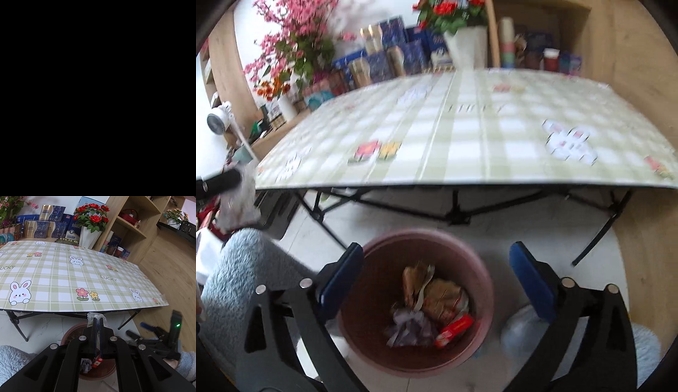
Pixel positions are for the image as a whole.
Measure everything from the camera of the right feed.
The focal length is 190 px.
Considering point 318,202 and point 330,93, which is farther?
point 330,93

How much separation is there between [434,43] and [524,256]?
0.971 m

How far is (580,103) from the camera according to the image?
276 mm

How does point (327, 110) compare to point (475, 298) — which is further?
point (327, 110)

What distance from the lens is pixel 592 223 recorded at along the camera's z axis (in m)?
0.572

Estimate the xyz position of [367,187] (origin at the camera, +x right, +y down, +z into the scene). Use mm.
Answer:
(-79, -7, 200)

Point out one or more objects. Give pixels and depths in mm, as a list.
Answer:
- red packet [455,328]: 307 mm
- bin [467,247]: 289 mm

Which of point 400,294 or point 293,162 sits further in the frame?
point 400,294

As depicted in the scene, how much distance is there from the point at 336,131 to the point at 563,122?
42.3cm

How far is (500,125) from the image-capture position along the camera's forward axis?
0.234 meters

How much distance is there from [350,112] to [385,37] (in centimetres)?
57.8

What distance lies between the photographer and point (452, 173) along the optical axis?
0.598 feet

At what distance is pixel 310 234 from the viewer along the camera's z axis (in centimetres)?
80.2

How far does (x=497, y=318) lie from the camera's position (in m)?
0.450

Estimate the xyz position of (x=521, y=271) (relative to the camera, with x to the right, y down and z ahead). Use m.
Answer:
(0.048, 0.044, 0.092)

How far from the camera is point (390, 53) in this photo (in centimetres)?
69.7

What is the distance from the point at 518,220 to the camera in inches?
26.50

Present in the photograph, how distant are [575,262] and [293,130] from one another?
1.100 metres
